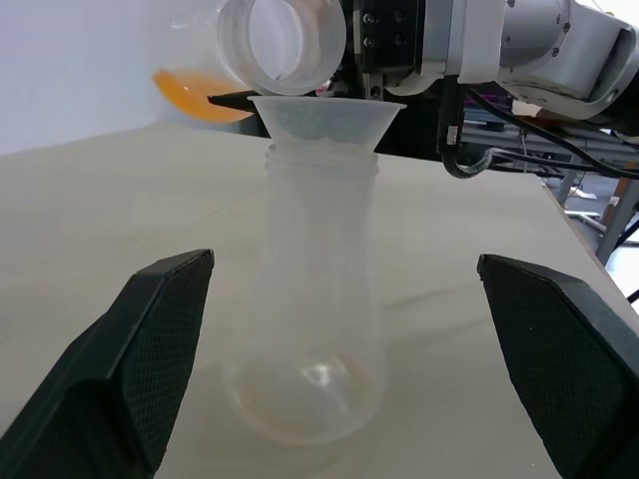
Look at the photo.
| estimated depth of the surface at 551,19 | 19.9 cm |
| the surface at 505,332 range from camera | 8.8 cm |
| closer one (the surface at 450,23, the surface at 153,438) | the surface at 153,438 |
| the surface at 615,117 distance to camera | 25.1 cm |
